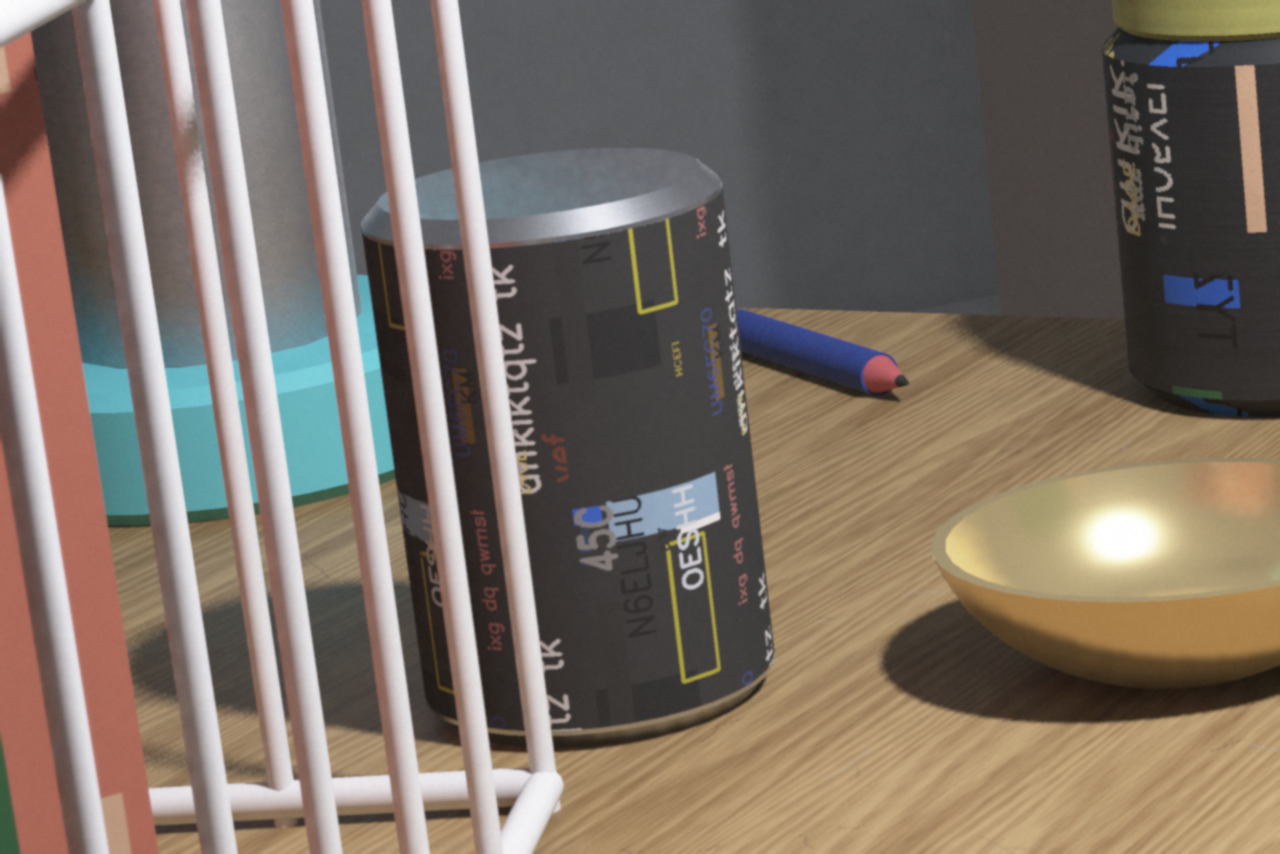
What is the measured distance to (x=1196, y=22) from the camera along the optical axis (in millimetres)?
940

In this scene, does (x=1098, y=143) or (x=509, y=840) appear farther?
(x=1098, y=143)

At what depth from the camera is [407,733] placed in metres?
0.64

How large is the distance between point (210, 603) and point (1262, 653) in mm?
272

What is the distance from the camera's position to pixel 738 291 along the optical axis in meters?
4.26

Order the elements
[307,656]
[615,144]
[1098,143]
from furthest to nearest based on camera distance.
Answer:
[615,144]
[1098,143]
[307,656]

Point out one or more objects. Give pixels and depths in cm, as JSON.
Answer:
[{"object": "can", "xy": [589, 442], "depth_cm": 76.2}, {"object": "marker", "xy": [818, 354], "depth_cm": 104.3}]

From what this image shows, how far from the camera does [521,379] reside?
0.76 meters

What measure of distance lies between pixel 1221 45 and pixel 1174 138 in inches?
1.03

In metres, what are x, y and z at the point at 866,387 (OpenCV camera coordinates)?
(0.060, -0.010, 1.024)

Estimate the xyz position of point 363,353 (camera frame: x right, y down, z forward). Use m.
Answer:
(-0.071, -0.019, 0.990)

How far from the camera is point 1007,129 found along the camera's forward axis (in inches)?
97.74

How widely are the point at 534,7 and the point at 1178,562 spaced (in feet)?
10.93

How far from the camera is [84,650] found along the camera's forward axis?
55.3 centimetres

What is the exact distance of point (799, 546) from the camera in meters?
0.90

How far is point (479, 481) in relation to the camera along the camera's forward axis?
2.520ft

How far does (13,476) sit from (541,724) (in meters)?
0.29

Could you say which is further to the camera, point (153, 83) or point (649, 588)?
point (153, 83)
